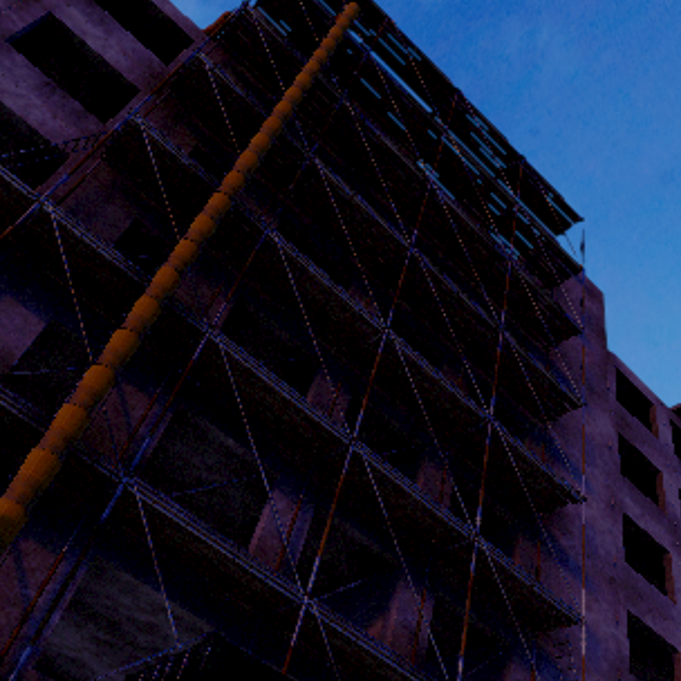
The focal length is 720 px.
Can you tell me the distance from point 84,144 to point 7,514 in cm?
1117

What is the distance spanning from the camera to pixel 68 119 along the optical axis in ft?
57.5

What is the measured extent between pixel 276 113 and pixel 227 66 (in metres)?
5.37

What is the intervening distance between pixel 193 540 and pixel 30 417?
3564 mm

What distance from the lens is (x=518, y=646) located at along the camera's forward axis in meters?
18.6

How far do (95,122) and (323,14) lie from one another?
11399 millimetres

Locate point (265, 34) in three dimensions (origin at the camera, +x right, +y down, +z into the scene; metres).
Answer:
(-2.40, -9.32, 22.99)

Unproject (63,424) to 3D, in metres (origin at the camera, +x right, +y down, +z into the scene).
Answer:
(-4.12, 1.28, 10.32)

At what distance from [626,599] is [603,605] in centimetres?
151

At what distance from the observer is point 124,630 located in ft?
50.4

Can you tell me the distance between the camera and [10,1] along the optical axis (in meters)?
18.3

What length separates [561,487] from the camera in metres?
21.0

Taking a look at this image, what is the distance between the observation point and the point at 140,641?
51.0 ft

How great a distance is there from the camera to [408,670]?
536 inches

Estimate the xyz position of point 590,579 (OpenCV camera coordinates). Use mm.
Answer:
(7788, 7593, 22427)

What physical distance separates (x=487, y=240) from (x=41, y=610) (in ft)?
62.5

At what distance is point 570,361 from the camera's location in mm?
29234

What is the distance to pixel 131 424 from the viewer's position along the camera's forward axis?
14266mm
